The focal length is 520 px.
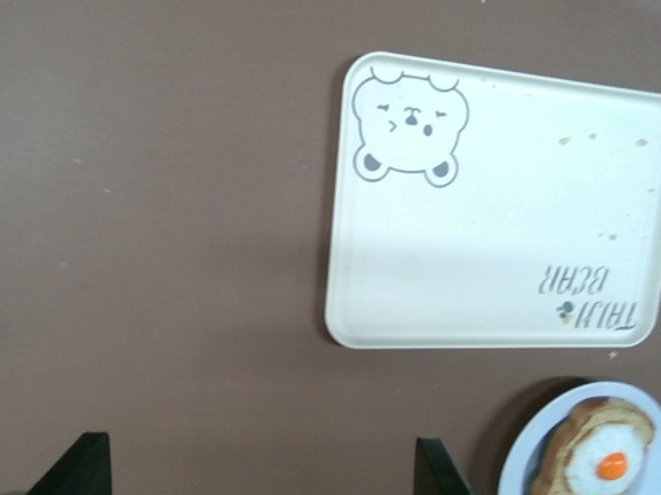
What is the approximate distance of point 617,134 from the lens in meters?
0.55

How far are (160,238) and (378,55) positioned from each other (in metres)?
0.25

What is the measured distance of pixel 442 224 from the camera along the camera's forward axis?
0.50m

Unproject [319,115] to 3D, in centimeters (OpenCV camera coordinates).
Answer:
(-1.0, -11.6, 46.1)

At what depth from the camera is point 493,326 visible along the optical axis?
532 millimetres

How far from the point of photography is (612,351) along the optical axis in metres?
0.58

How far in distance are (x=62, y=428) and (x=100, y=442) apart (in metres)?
0.35

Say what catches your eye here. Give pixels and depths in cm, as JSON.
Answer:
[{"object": "plate", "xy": [652, 479], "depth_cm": 58.1}]

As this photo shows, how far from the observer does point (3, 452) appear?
410 millimetres

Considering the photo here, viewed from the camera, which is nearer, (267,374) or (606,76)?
(267,374)

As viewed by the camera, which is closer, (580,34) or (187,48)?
(187,48)

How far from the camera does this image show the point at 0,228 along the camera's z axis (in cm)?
39.5

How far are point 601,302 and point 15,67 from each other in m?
0.60

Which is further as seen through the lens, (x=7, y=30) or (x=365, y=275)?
(x=365, y=275)

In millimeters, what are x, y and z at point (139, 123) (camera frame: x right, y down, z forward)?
(-157, -102, 418)

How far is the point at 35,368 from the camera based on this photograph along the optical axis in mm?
411

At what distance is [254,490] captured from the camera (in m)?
0.48

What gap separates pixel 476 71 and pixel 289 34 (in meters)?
0.18
